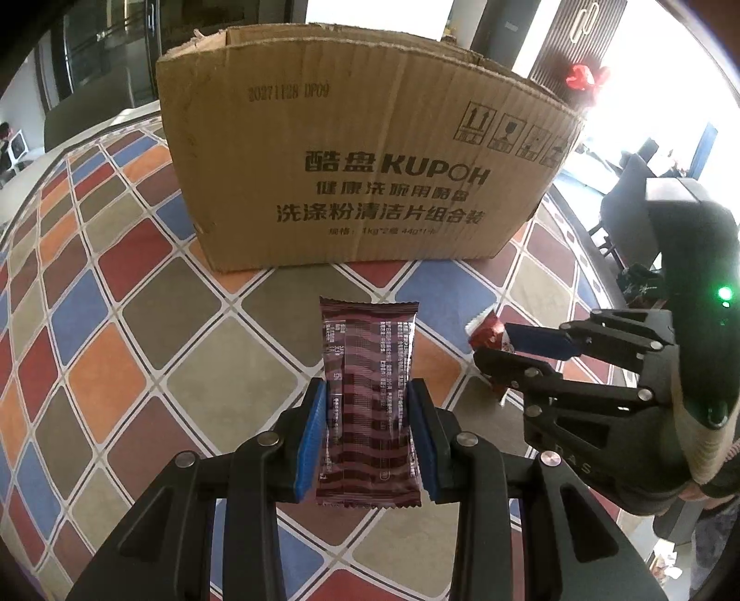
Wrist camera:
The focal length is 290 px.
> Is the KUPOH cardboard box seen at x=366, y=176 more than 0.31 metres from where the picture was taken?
no
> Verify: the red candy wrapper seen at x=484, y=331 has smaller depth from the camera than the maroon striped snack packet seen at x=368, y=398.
no
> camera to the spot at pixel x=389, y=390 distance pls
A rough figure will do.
0.12 metres
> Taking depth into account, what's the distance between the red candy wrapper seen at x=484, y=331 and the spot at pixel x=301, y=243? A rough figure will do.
0.13 metres
